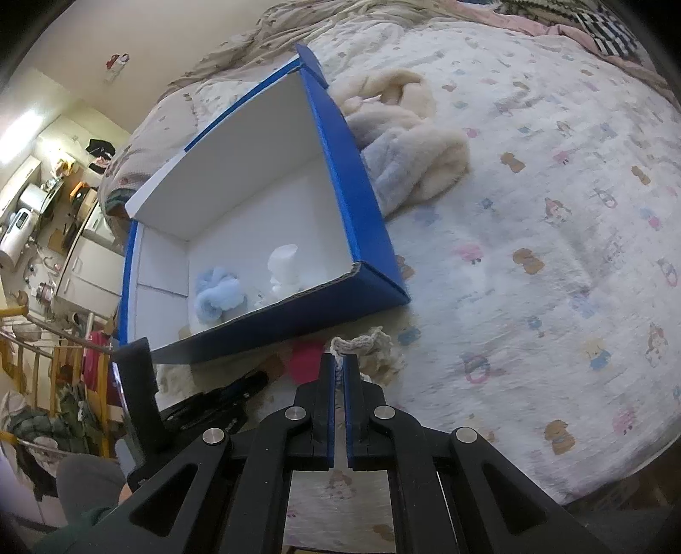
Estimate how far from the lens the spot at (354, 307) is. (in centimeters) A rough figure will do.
18 cm
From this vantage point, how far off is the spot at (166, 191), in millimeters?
281 mm
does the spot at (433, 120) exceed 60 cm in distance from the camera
no
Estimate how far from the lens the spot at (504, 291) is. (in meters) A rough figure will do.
0.18 m
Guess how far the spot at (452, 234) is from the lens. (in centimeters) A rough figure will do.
22 cm
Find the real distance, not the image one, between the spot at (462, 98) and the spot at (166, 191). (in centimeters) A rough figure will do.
43 cm
